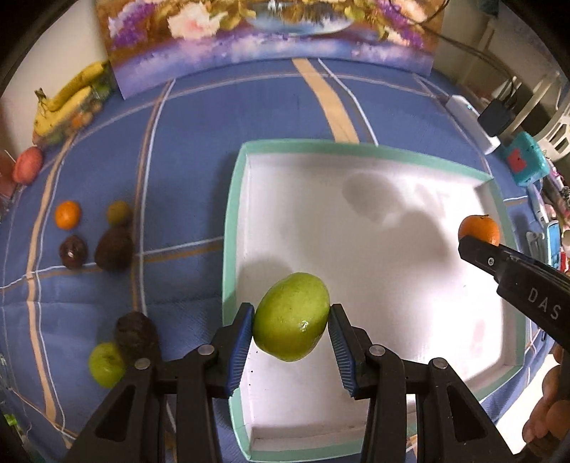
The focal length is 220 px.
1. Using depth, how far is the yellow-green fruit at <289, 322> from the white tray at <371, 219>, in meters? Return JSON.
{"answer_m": 0.115}
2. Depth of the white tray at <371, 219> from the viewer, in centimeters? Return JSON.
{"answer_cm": 16.9}
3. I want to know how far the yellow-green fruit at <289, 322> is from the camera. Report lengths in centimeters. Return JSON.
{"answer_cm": 9.6}
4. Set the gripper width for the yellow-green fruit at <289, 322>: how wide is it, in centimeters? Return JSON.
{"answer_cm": 3.4}
